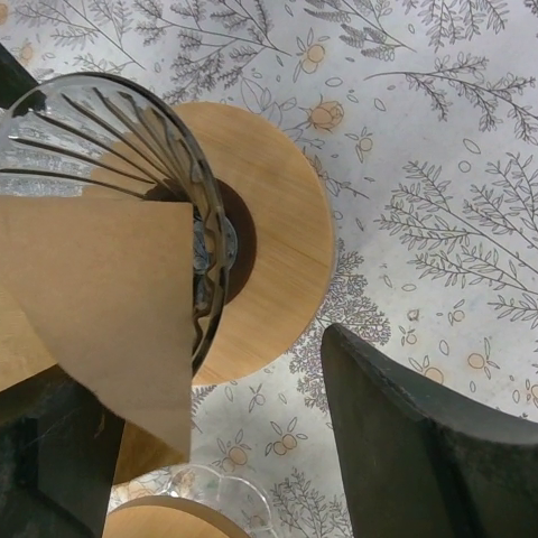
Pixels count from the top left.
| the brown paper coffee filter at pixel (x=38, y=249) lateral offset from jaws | 4 centimeters left. |
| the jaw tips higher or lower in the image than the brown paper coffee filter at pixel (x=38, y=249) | Lower. |
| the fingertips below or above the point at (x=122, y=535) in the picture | Above. |
